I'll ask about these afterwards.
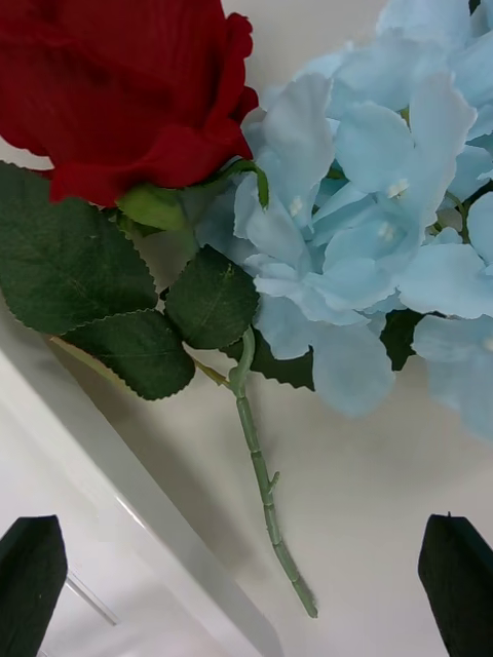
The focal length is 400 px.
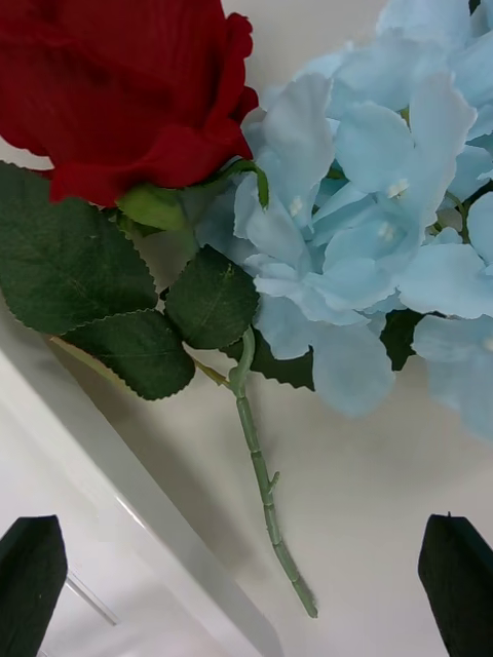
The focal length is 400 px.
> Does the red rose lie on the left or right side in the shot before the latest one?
left
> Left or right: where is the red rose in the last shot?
left
